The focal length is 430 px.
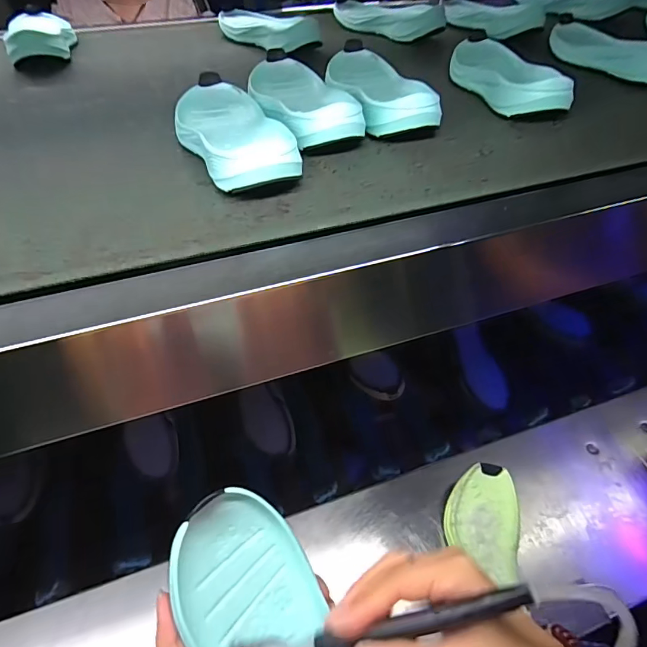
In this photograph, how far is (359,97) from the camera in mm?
441

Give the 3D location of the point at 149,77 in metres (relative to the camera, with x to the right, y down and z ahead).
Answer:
(-0.237, -0.334, 0.587)

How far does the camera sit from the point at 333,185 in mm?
381

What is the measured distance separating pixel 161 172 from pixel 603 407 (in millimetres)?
770

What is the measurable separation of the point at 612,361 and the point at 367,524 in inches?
22.19

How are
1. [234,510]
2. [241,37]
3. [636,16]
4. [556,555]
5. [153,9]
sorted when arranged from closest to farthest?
[234,510] → [556,555] → [241,37] → [636,16] → [153,9]

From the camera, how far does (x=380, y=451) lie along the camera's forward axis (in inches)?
29.91

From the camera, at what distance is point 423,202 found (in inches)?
14.20

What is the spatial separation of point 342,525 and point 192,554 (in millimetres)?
358

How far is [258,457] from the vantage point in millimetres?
686

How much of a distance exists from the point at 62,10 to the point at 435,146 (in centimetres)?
123.9

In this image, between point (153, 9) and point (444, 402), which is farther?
point (153, 9)

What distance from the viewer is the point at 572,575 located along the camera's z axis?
0.54 m

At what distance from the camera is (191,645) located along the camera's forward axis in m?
0.25

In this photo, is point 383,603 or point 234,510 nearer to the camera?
point 383,603

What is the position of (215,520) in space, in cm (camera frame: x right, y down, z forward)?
(-6.8, 12.4, 27.3)

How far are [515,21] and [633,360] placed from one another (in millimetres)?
620

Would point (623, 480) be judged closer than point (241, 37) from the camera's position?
Yes

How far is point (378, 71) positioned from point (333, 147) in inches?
7.44

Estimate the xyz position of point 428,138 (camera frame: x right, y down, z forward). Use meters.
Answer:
(0.109, -0.193, 0.453)

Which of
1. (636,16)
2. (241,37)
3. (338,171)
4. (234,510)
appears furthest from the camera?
(636,16)

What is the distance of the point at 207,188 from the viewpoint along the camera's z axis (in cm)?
37.7

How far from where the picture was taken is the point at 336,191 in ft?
1.23
